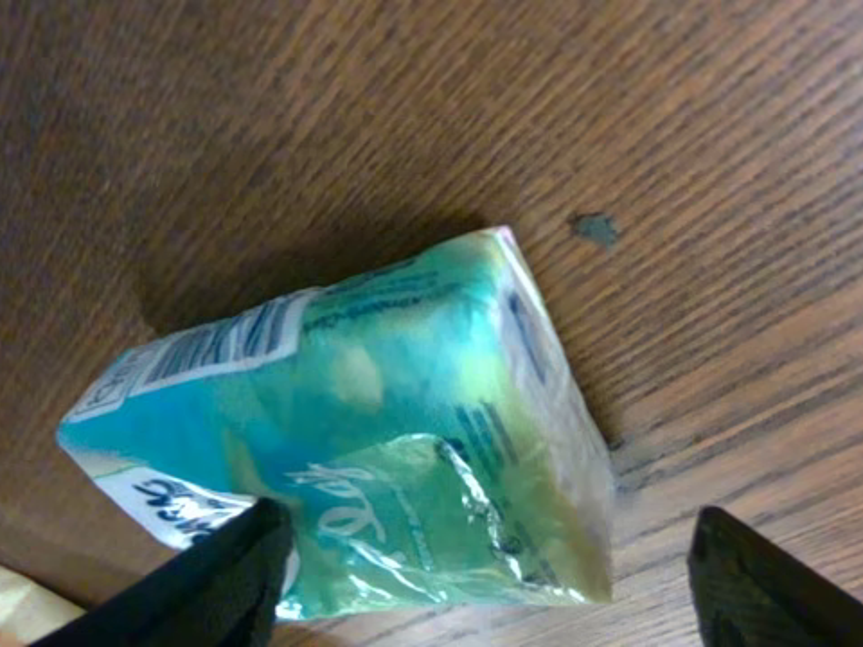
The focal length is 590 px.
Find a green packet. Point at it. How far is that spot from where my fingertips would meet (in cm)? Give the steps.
Where the fingertips would meet: pixel (484, 536), depth: about 9.5 cm
Green packet: pixel (373, 403), depth: about 7.7 cm
Forward = object depth - fingertip depth = 7.7 - 9.5 = -1.8 cm
Right of the fingertips: about -1.5 cm
Down from the fingertips: about -2.4 cm
Straight-line distance = sqrt(forward^2 + right^2 + down^2) = sqrt((-1.8)^2 + (-1.5)^2 + (-2.4)^2) = 3.4 cm
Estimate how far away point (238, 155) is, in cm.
8.6
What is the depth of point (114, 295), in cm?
10.5
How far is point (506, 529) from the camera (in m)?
0.082
